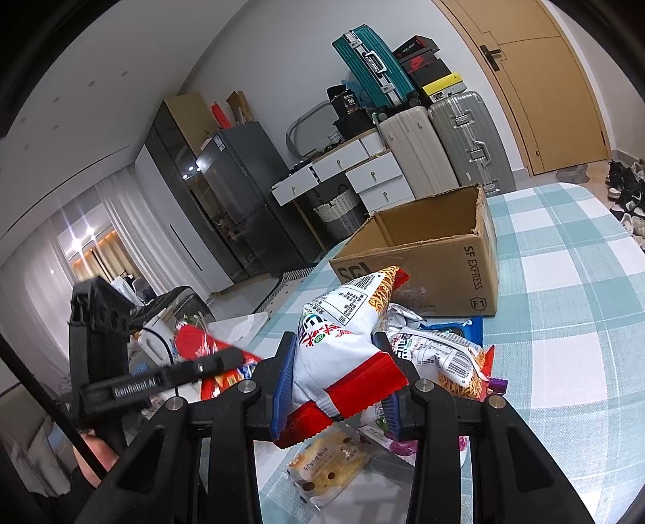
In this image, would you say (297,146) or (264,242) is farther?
(264,242)

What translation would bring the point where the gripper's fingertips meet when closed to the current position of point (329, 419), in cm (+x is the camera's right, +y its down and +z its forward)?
(-0.3, 1.8, -4.5)

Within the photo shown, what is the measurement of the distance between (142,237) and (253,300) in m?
2.41

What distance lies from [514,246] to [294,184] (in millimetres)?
1914

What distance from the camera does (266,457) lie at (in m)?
0.27

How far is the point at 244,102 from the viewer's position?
2115 mm

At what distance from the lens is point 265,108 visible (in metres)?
2.12

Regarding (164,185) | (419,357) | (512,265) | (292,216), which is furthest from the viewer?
(164,185)

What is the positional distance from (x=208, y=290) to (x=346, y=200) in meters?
2.95

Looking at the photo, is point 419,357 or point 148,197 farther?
point 148,197

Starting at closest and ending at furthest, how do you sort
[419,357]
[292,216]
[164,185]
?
[419,357] → [292,216] → [164,185]

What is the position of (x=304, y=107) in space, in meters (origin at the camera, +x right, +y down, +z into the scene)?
(-0.289, -1.666, 1.995)

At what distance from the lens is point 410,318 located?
285 mm

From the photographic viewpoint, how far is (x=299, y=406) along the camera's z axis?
0.285 ft

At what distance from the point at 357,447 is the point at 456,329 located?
0.17m

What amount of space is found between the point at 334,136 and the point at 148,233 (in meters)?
3.26

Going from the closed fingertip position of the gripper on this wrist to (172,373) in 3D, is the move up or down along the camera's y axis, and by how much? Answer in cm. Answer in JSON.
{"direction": "down", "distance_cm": 3.6}

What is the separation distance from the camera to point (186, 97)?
208.2 centimetres

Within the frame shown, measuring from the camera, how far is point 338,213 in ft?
6.53

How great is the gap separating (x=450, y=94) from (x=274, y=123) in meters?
1.80

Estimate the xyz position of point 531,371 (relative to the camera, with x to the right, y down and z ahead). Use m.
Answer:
(0.201, 0.094, 0.177)

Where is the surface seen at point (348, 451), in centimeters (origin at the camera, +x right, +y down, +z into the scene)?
(1.5, 17.3, 20.3)

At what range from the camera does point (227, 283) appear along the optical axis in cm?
348.5

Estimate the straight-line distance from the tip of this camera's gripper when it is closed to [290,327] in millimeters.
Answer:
406

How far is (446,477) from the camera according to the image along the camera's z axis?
0.04m

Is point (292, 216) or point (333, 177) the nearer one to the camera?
point (333, 177)

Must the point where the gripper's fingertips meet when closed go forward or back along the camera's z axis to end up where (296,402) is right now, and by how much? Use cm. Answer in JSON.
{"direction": "back", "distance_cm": 4.2}
